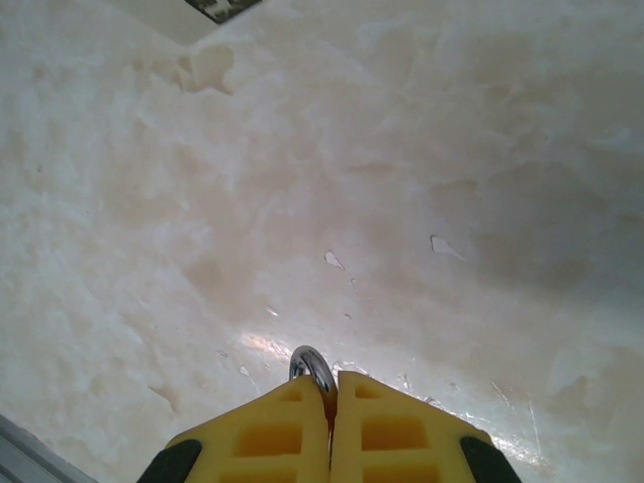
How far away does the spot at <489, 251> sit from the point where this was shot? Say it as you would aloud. Sixteen centimetres.
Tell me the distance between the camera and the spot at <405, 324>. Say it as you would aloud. Eighteen centimetres.
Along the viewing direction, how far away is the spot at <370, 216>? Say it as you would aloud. Nineteen centimetres.
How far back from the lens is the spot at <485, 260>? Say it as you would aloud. Seventeen centimetres.
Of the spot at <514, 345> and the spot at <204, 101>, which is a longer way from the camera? The spot at <204, 101>.
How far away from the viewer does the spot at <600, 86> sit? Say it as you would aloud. Fifteen centimetres.
